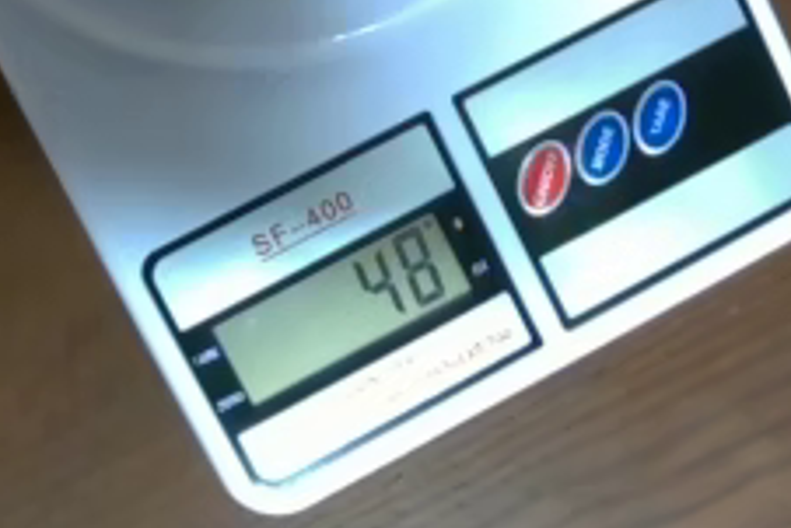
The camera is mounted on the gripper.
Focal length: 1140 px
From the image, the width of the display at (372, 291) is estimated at 0.018 metres.
